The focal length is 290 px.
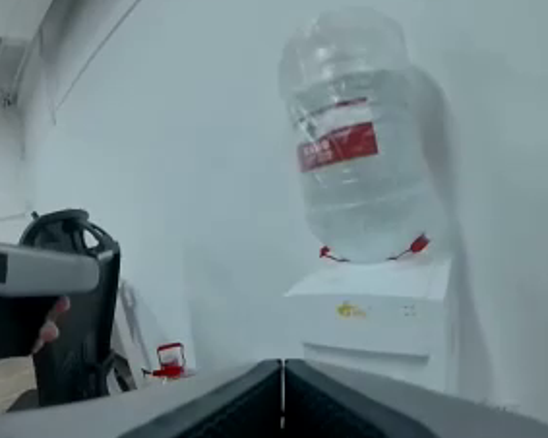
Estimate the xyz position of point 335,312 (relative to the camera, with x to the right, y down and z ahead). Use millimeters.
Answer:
(103, 159, 475)

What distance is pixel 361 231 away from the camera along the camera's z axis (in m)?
0.50

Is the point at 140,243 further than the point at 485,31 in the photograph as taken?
Yes

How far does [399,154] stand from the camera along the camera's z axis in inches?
17.70

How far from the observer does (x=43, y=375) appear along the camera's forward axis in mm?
522

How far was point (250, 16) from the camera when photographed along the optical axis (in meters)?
0.79

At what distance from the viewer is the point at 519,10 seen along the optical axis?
398 millimetres

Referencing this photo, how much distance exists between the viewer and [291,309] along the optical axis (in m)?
0.53

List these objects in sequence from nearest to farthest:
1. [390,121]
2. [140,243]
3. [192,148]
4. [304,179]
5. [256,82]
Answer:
[390,121]
[304,179]
[256,82]
[192,148]
[140,243]

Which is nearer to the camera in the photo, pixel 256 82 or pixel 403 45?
pixel 403 45

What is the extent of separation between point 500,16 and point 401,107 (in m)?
0.33

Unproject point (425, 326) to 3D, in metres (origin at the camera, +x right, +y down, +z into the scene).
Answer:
(0.221, 0.161, 0.388)

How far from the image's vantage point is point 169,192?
1162mm

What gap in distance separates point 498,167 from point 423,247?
0.806ft

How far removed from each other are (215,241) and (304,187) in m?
0.57

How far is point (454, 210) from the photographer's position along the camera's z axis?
22.28 inches

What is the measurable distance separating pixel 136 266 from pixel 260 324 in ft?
2.70

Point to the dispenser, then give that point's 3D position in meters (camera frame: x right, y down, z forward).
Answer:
(374, 303), at (0.155, 0.132, 0.430)
